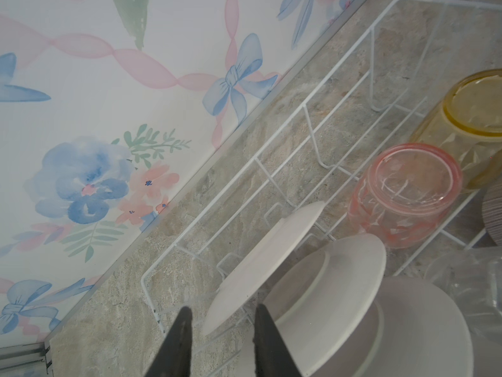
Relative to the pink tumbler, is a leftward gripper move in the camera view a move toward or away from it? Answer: away from
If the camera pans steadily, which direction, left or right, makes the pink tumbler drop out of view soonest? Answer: left
